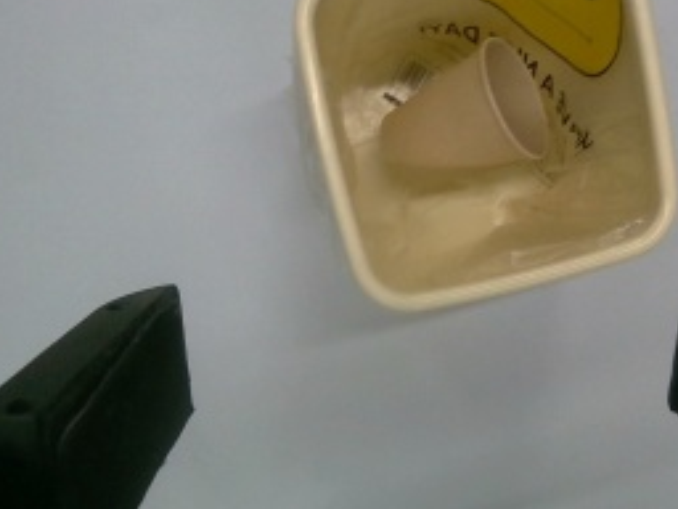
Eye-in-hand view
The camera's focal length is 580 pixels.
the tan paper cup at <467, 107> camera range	30 centimeters
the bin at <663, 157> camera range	26 centimeters
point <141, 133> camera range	39 centimeters
